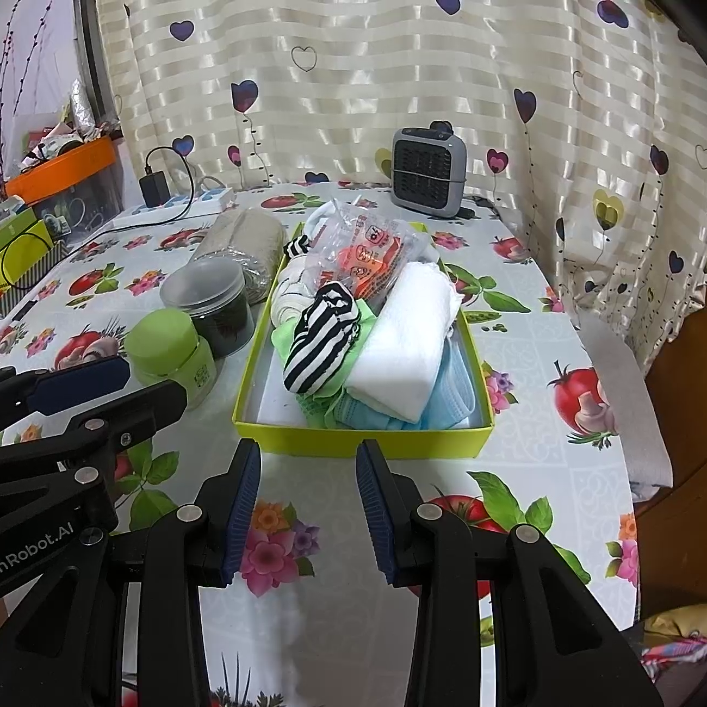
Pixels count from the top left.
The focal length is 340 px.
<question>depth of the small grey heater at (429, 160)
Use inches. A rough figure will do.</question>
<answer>about 15 inches</answer>
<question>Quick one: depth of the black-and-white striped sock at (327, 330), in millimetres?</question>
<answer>about 194 millimetres</answer>
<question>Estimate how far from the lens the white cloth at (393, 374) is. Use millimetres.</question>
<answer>about 185 millimetres</answer>
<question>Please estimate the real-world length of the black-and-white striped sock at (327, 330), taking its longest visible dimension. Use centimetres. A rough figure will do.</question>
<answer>about 7 centimetres</answer>
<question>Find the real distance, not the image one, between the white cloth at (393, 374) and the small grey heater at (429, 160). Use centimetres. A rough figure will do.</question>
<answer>about 38 centimetres</answer>
